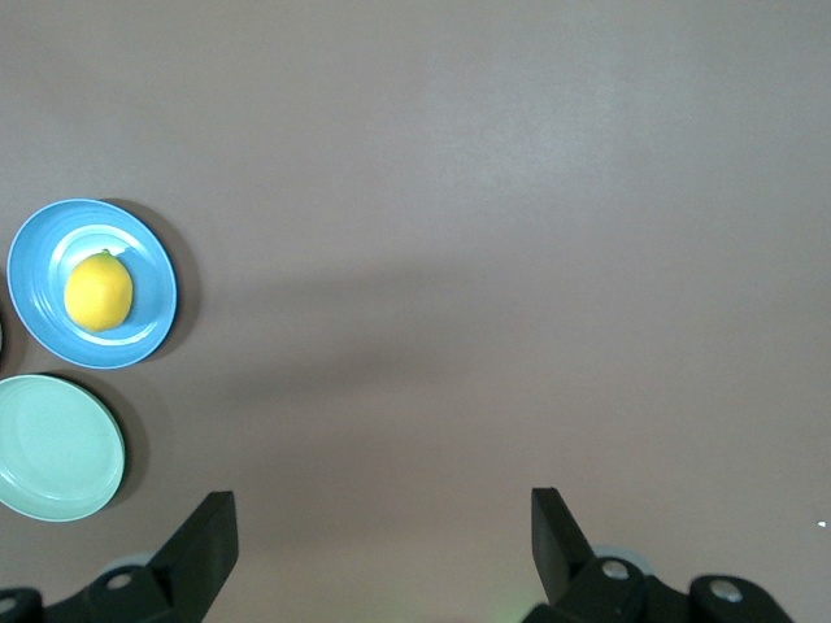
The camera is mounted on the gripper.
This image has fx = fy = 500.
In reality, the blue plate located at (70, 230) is 19.8 cm wide.
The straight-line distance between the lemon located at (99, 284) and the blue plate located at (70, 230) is 9.7 cm.
